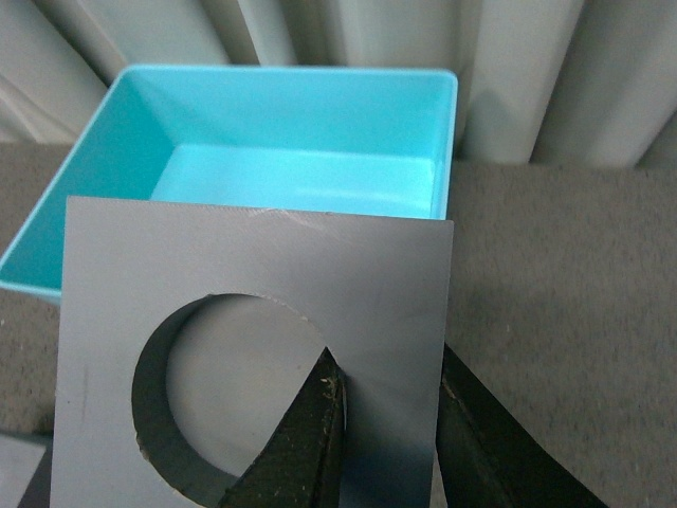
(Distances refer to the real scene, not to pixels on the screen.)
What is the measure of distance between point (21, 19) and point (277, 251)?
0.44 meters

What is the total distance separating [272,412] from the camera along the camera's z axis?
10.0 centimetres

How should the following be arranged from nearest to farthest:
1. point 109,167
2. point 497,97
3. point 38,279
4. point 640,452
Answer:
point 640,452 → point 38,279 → point 497,97 → point 109,167

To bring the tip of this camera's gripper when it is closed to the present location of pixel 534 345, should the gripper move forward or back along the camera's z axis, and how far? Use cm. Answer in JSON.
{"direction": "forward", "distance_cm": 22.7}

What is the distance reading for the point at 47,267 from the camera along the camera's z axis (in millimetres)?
339

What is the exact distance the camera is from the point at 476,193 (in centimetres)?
40.1

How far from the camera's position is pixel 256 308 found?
0.10 m

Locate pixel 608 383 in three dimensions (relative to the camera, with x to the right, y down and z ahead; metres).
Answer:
(0.198, 0.092, 0.307)

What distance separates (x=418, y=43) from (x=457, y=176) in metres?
0.13

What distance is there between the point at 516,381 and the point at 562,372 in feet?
0.11

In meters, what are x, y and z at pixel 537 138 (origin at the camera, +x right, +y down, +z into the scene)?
(0.204, -0.125, 0.429)

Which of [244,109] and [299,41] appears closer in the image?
[299,41]

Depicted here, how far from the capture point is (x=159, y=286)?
3.65 inches

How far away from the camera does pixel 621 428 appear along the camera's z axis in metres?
0.29

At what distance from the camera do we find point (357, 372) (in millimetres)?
86

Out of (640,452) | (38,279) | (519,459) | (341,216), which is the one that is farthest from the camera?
(38,279)

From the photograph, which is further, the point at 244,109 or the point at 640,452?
the point at 244,109

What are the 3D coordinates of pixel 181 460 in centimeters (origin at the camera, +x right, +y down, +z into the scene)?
(-3.8, 4.8, 9.9)

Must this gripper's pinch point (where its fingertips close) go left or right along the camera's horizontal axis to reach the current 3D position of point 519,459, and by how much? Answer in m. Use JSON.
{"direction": "right", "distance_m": 0.020}

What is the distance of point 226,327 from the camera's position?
101mm

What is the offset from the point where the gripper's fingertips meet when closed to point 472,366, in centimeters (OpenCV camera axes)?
(9.5, 6.1, 22.6)

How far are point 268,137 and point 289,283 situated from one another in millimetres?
384

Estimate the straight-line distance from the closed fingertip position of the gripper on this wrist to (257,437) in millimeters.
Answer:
34

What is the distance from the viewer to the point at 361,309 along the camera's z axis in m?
0.09

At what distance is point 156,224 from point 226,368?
1.48 inches

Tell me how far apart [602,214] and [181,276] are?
392 mm

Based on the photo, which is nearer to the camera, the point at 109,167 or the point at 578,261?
the point at 578,261
